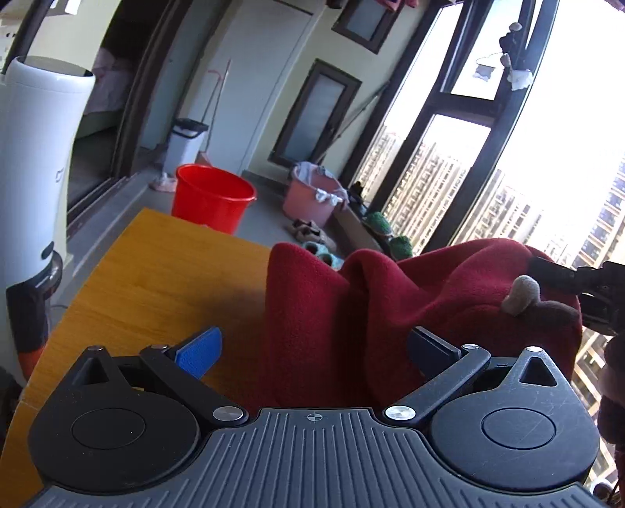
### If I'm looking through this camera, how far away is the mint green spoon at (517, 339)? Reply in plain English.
I'd need a view that shows the mint green spoon, and this one doesn't.

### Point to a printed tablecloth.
The camera can't see the printed tablecloth from here.

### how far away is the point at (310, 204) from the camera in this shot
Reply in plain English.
The camera depth at the point at (310, 204) is 1.89 m.

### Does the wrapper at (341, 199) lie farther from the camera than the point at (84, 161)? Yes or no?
I can't see the wrapper here.

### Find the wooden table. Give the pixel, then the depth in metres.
(156, 282), 0.22 m

